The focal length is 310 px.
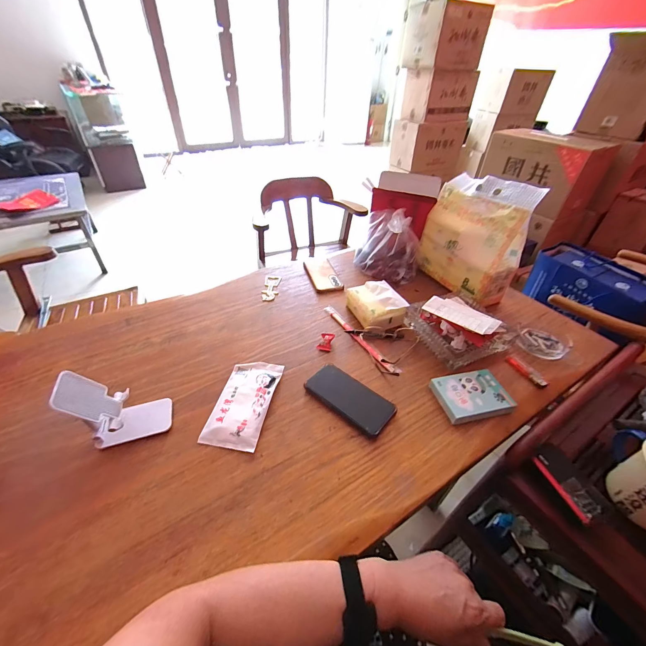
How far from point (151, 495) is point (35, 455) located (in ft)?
0.661

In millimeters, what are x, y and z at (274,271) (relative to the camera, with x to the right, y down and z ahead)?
(-139, -147, 876)

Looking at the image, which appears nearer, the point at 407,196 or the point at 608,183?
the point at 407,196

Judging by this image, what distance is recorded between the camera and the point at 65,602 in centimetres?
33.8

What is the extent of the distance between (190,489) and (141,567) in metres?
0.092

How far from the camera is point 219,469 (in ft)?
1.486

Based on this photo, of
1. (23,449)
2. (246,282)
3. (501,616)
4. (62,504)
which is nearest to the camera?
(501,616)

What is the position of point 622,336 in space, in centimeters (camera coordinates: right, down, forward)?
(71.6, 3.2, 72.9)

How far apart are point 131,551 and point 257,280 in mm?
608

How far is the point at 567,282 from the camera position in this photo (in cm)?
101.4

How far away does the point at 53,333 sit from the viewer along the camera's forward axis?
0.654 metres

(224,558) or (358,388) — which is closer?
(224,558)

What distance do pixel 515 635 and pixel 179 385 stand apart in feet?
1.924

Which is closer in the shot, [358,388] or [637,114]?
[358,388]

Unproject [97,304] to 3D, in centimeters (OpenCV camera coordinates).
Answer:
(-89.4, -7.2, 120.8)

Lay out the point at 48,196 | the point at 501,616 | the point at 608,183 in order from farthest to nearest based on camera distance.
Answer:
the point at 48,196
the point at 608,183
the point at 501,616

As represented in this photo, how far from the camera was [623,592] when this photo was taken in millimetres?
424

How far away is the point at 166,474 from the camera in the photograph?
44.6cm

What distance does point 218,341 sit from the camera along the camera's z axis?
2.181 feet

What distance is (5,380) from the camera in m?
0.566

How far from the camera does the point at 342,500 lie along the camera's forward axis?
428mm

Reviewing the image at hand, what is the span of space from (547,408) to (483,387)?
0.125 m

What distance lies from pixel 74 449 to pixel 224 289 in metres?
0.461
